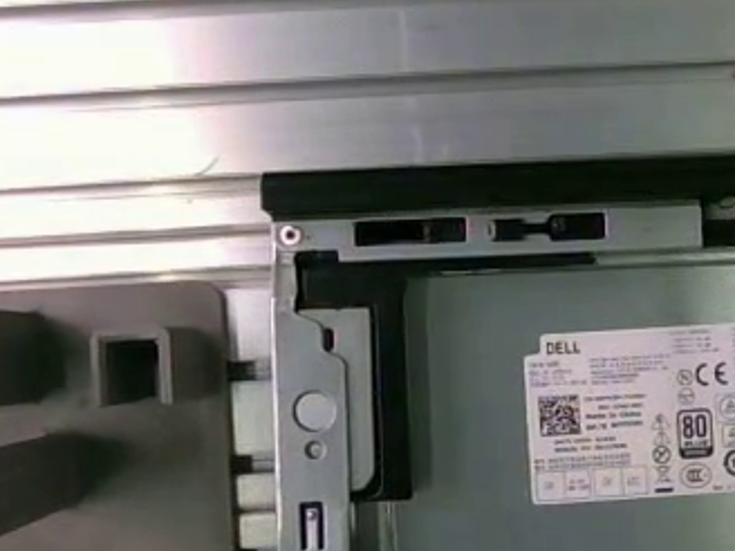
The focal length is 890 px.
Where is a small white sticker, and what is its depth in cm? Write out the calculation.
Pixel: (711, 408)
Opposite edges: (672, 328), (684, 494)
Span in pixels = sqrt((684 - 672)^2 + (494 - 328)^2) = 166 px
Physical span ≈ 4.2 cm
Distance = focal length * physical span / span in pixels = 890 * 4.2 / 166 = 22.5 cm
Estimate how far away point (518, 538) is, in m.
0.22
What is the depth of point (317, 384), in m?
0.21
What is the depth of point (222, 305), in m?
0.38
